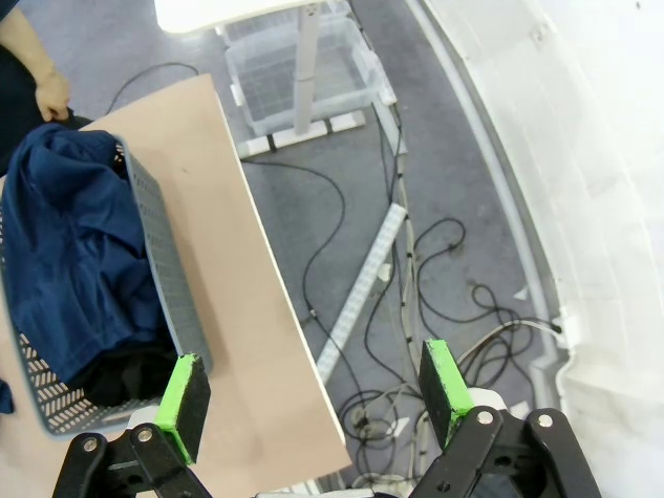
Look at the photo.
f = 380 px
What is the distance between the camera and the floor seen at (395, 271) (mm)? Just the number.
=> 1383
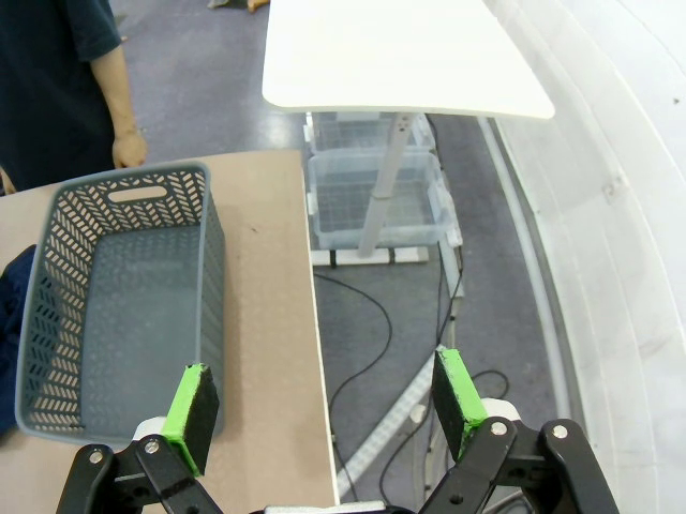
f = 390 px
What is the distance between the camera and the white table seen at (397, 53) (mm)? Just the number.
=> 709
